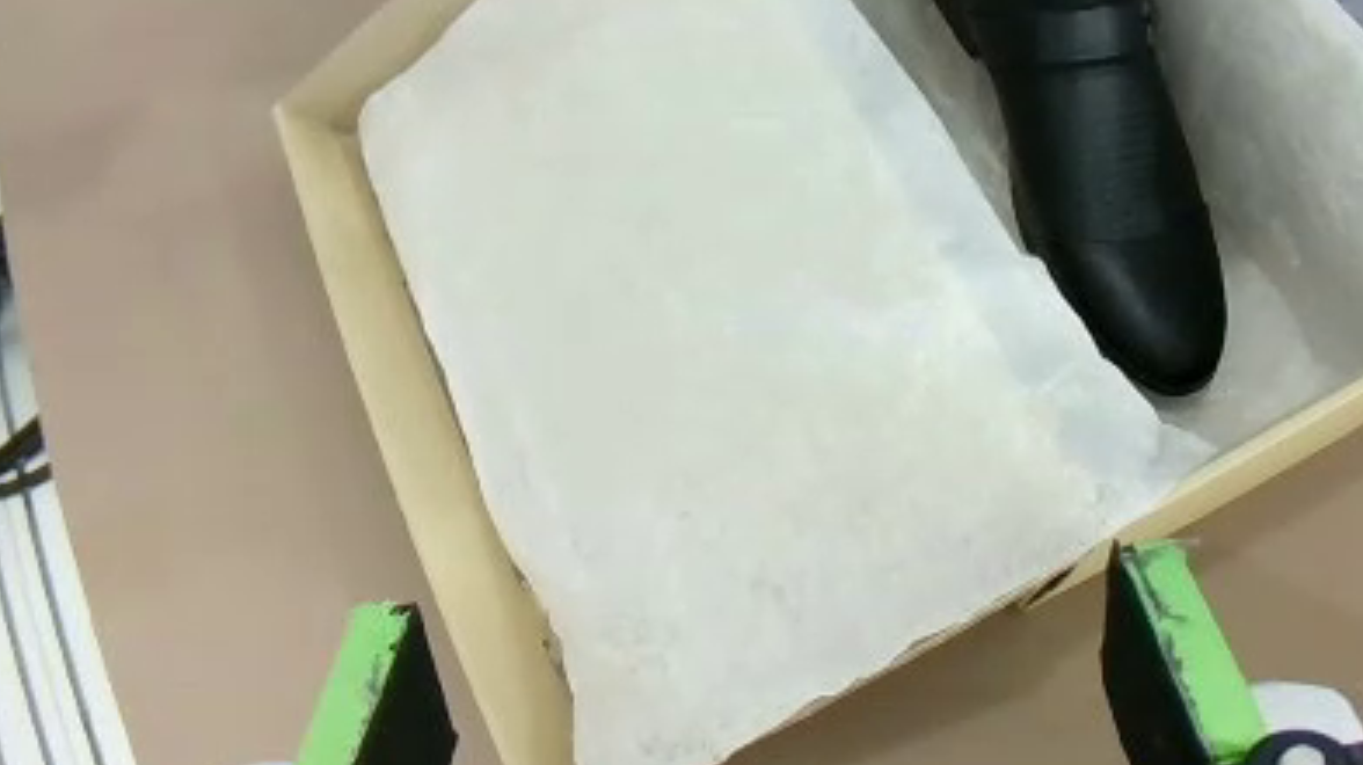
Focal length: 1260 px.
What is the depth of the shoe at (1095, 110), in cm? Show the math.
True span ≈ 7.1 cm
Endpoints: (1009, 143), (1162, 85)
Apparent span = √((1162 − 1009)² + (143 − 85)²) = 164 px
Distance = focal length × true span / apparent span = 1260 × 7.1 / 164 = 54.5 cm
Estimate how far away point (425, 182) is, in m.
0.525
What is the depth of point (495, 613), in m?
0.446
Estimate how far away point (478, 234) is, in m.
0.514
